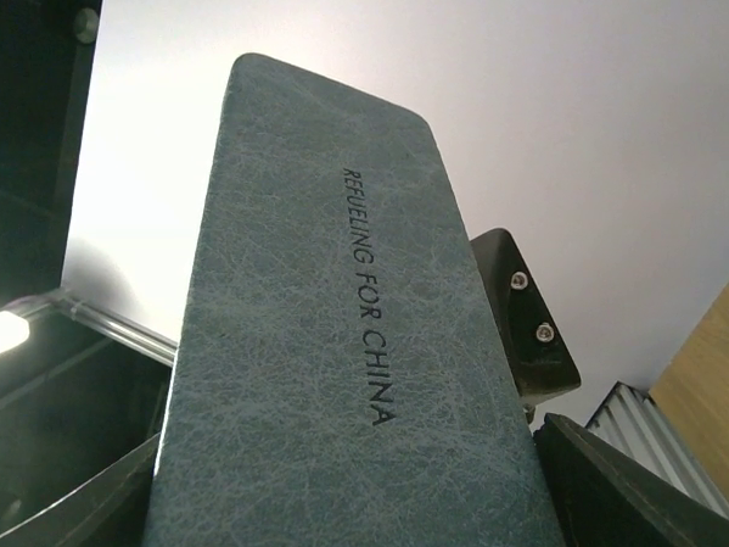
### Please tell me whether the spot at pixel (717, 154) or the spot at pixel (184, 364) is farther from the camera.
the spot at pixel (717, 154)

### Please tell me whether the spot at pixel (342, 470) or the spot at pixel (77, 81) is farther from the camera.
the spot at pixel (77, 81)

### Please tell me whether the spot at pixel (273, 502) or the spot at pixel (454, 107) is farther from the camera.
the spot at pixel (454, 107)

### Quick check: how far is the spot at pixel (273, 502) from the case at (345, 386)? (Unit: centimetres) Round it.
2 centimeters

### Let me know the depth of the case at (345, 386). (Unit: centimetres) Round it.
8 centimeters

### How far does the camera sit from the spot at pixel (488, 425)? (Unit: centimetres) Round it.
9 centimeters

